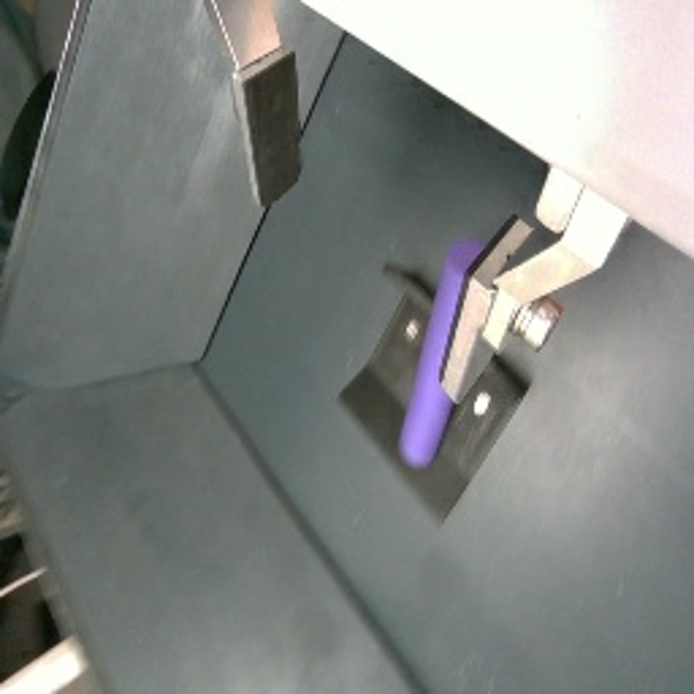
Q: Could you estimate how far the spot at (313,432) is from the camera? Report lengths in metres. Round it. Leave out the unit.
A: 0.44
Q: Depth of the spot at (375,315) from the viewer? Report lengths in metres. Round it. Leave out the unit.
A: 0.40
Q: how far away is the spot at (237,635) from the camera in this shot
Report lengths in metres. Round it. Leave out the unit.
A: 0.40
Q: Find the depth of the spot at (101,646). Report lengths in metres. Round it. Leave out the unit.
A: 0.39
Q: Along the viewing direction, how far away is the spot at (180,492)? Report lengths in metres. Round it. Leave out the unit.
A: 0.45
